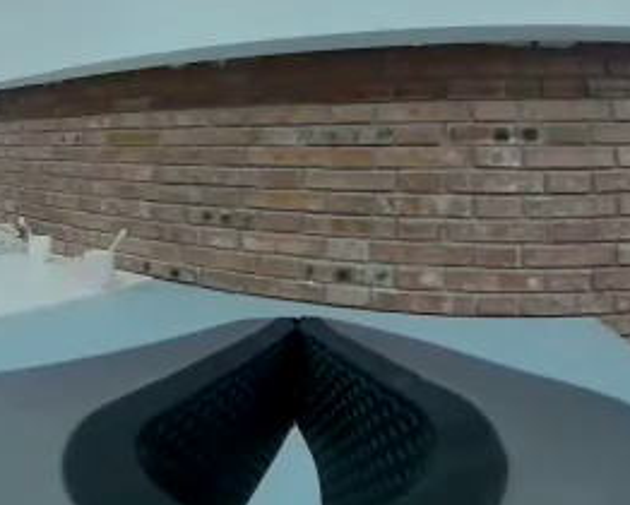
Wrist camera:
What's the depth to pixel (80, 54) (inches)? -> Maybe 35.9 inches.
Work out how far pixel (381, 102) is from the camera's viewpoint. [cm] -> About 80.1 centimetres.
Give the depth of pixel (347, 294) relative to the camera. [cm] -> 89.3 centimetres or so.
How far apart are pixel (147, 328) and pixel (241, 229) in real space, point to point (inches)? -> Close to 14.2 inches.
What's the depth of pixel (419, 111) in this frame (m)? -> Somewhere near 0.780 metres.
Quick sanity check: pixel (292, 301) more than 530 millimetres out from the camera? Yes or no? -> yes
